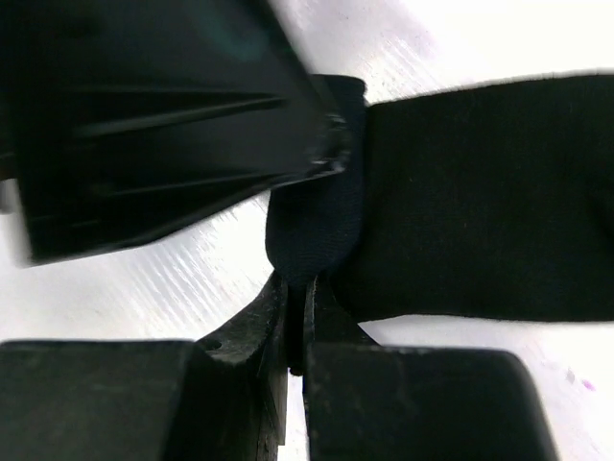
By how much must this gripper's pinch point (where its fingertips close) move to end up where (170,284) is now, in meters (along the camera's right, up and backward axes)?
(-0.060, -0.007, -0.019)

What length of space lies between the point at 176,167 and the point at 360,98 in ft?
0.292

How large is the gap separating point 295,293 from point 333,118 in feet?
0.173

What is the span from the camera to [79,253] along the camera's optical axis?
0.225ft

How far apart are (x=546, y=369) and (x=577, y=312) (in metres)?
0.025

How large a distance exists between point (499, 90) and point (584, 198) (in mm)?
49

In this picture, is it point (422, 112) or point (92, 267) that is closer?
point (422, 112)

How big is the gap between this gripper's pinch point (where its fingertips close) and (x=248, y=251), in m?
0.028

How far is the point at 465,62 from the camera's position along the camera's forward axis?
0.476ft

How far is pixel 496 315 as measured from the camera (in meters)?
0.140

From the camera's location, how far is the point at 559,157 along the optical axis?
134mm

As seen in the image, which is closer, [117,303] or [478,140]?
[478,140]

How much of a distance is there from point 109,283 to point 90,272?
0.012m

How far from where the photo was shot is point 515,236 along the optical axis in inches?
5.39

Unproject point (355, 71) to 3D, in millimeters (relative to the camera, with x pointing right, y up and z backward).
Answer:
(16, 64, -153)

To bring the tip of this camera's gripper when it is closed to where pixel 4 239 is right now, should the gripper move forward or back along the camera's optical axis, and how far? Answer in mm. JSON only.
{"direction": "forward", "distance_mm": 35}

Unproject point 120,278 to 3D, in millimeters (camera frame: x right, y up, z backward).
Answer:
(-90, -23, -173)

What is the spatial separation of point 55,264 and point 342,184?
0.145 metres

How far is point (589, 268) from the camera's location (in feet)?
0.433

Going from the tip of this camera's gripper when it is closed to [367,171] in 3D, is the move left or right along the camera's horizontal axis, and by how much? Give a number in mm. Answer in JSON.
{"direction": "right", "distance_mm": 26}

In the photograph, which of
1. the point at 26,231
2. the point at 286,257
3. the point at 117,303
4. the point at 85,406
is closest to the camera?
the point at 85,406

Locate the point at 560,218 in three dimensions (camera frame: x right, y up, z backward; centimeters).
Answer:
(8.8, 0.4, -13.4)

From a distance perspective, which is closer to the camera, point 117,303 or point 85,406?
point 85,406

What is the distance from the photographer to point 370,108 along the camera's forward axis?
149mm

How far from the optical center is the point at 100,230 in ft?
0.228

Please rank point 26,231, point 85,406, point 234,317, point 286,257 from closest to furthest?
1. point 85,406
2. point 26,231
3. point 234,317
4. point 286,257

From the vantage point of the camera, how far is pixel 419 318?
0.150 m
